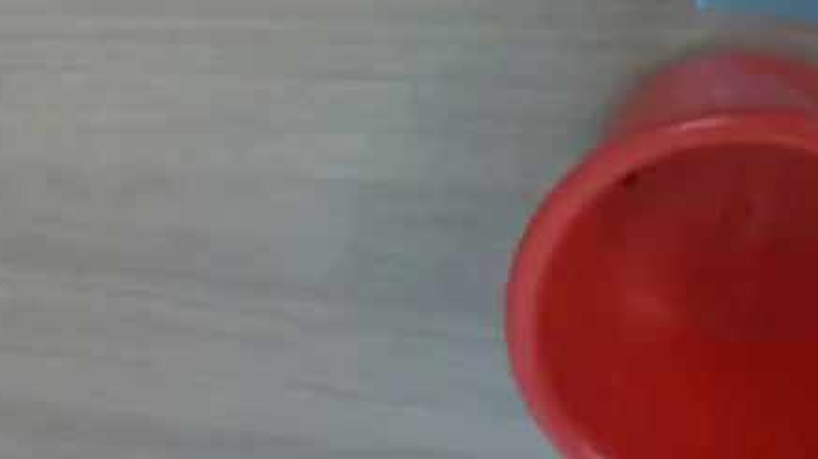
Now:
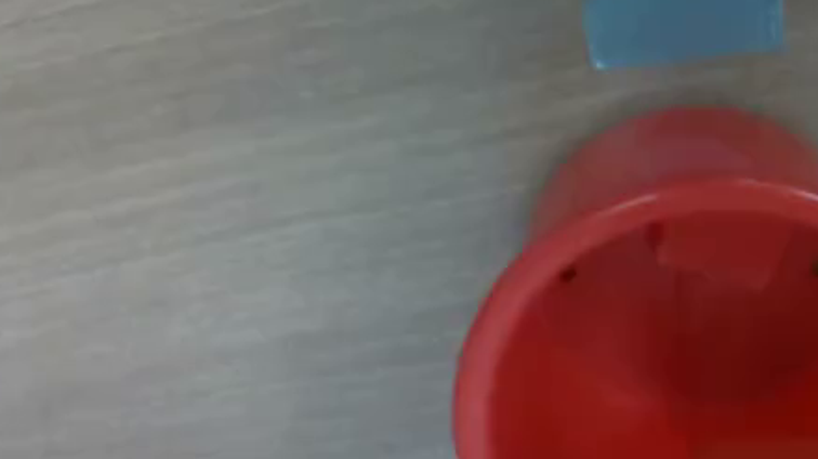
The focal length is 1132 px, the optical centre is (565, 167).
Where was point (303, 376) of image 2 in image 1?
[362, 218]
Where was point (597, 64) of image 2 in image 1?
[699, 1]
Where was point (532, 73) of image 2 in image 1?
out of view
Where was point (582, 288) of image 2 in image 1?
[632, 202]
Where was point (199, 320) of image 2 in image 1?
[283, 145]
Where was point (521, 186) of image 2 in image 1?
[600, 97]
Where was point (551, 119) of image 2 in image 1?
[644, 42]
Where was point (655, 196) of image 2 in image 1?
[733, 127]
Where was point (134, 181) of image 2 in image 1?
[257, 5]
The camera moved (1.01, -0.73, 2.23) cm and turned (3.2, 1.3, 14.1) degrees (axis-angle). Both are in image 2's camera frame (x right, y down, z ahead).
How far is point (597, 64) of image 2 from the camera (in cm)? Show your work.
Same point in image 1: (699, 1)
Lens distortion: small
With the camera's turn undone = (699, 1) rotated by (-3.2, -1.3, -14.1) degrees = (636, 41)
Parallax in x = 636 - 597 = 39 px
Pixels from centre = 636 - 565 = 71 px
Depth = (focal length × move right - pixels from centre × move ahead) / parallax = (1132 × 1.01 - 71 × 2.23) / 39 = (1143.32 - 158.33) / 39 = 984.99 / 39 = 25.3 cm
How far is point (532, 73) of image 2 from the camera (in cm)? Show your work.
Same point in image 1: out of view, so can't triangulate
Estimated depth ≈ 25.8 cm
